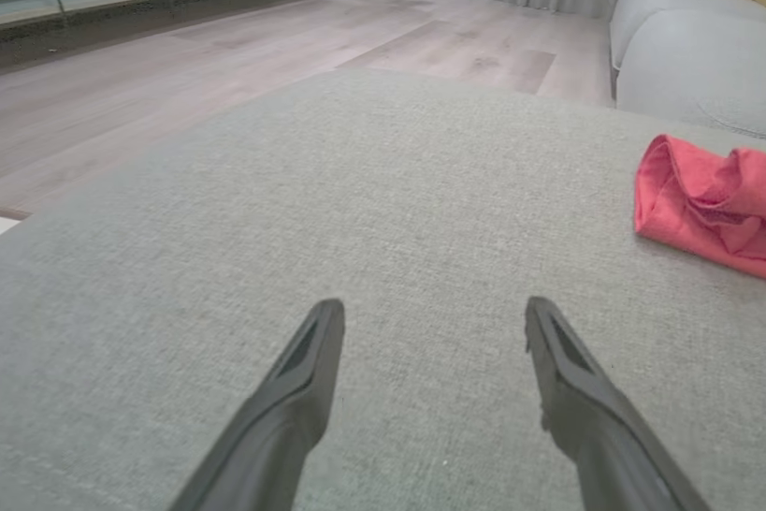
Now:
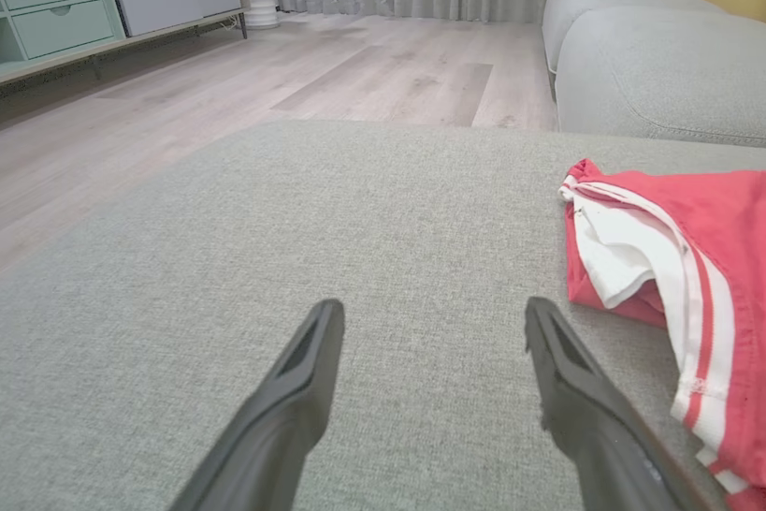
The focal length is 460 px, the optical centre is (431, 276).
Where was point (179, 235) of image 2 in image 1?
[294, 141]
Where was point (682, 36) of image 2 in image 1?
[755, 44]
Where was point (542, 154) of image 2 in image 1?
[615, 123]
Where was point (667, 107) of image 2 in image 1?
[732, 107]
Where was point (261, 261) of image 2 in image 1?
[369, 168]
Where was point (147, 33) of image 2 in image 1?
out of view
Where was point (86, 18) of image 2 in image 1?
out of view
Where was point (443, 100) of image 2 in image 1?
[502, 82]
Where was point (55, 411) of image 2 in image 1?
[208, 249]
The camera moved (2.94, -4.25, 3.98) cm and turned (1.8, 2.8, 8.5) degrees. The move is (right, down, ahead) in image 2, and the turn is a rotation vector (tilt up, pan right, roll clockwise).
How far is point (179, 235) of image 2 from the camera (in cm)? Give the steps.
Same point in image 1: (294, 141)
Lens distortion: small
With the camera's turn undone = (294, 141) rotated by (-1.8, -2.8, -8.5) degrees = (253, 178)
Shift in x = 253 - 179 = 74 px
Pixels from centre = 253 - 431 = -178 px
Depth = (focal length * move right - pixels from centre * move ahead) / shift = (460 * 2.94 - (-178) * 3.98) / 74 = (1352.4 - (-708.44)) / 74 = 2060.84 / 74 = 27.8 cm
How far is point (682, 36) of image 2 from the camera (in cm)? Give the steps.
Same point in image 1: (755, 44)
Lens distortion: too large to triangulate
Depth ~ 89.6 cm
